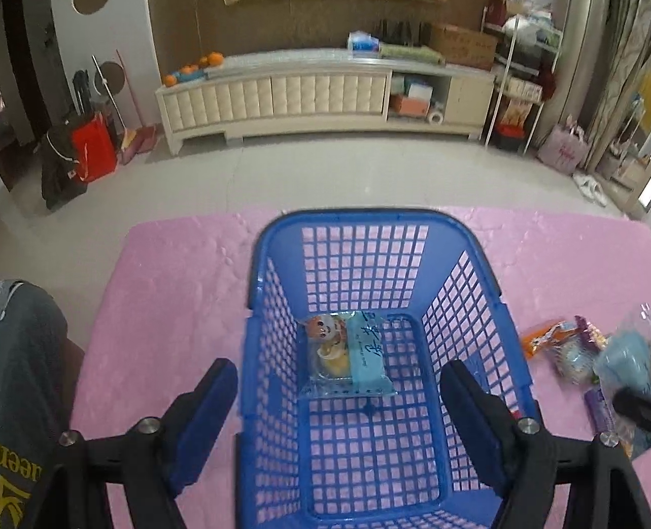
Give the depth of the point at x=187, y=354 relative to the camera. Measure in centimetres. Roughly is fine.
~30 centimetres

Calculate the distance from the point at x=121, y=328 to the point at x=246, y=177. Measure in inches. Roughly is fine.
~41 inches

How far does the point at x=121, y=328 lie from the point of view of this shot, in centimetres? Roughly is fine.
~32 centimetres

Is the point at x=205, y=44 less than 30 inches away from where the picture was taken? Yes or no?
no

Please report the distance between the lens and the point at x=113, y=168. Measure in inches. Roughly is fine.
~55 inches

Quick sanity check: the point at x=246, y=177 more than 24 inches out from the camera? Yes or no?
yes

